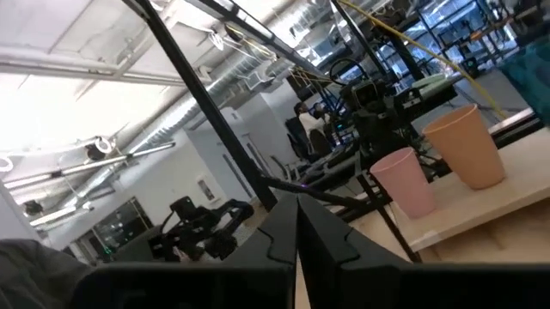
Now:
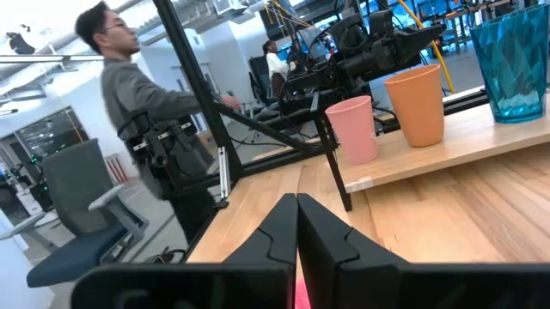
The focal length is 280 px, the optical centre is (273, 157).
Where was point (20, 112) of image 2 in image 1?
[96, 209]
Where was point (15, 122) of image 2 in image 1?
[93, 219]
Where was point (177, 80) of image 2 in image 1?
[223, 155]
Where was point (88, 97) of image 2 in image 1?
[148, 185]
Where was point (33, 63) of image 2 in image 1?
[104, 165]
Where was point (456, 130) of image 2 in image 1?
[519, 162]
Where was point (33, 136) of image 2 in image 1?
[106, 227]
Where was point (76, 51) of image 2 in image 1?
[136, 148]
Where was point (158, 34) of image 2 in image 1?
[201, 118]
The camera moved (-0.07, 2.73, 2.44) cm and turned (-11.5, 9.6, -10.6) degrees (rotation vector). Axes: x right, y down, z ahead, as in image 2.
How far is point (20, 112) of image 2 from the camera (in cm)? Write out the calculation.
Match in image 1: (96, 209)
Lens distortion: small
Corrected for the turn = (96, 209) rotated by (11.5, -9.6, 10.6) degrees = (21, 113)
Disparity in x = 21 - 20 = 1 px, too small to triangulate
Estimated depth: about 398.9 cm
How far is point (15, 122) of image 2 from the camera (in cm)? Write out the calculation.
Match in image 1: (93, 219)
Lens distortion: small
Corrected for the turn = (93, 219) rotated by (11.5, -9.6, 10.6) degrees = (17, 124)
Disparity in x = 17 - 15 = 2 px, too small to triangulate
Estimated depth: about 398.1 cm
